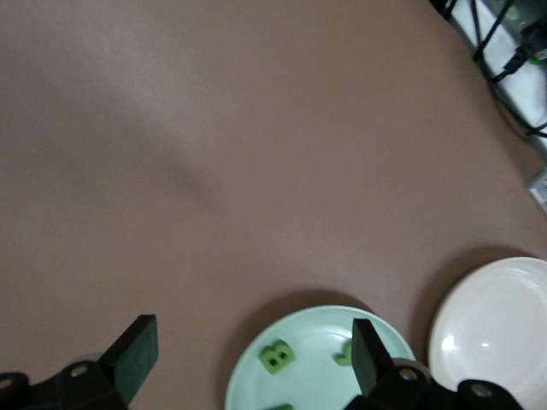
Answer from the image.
(1) Say the depth of the green plate at (316, 337).
Solution: 340 mm
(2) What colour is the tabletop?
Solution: The tabletop is a brownish tan.
(3) What's the distance between the green plate at (316, 337) and pixel (393, 257)?
Solution: 117 mm
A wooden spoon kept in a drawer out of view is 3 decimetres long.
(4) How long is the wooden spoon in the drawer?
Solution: 3 decimetres
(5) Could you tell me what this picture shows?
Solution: It shows a brownish surface with a pale green plate holding green letter-like pieces, a white dish beside it, black gripper fingers at the bottom edge and some black cables in the top right corner.
(6) Would you say pixel (426, 303) sits under 890 mm away from the camera?
Solution: yes
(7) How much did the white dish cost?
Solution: I can't tell its price from the photo.
